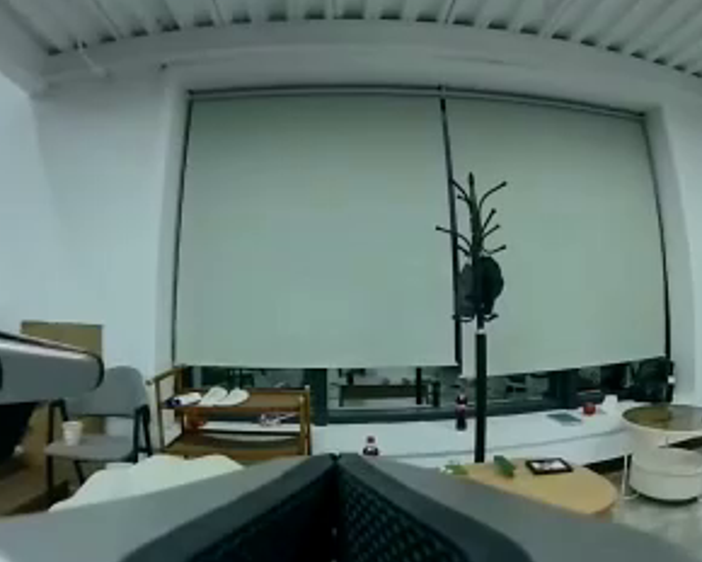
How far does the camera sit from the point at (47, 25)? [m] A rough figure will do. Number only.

1.62

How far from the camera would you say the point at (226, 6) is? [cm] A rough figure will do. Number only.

182

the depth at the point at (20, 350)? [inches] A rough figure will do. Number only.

6

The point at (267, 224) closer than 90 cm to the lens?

no

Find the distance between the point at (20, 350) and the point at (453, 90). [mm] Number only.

2628

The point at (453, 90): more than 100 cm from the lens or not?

yes

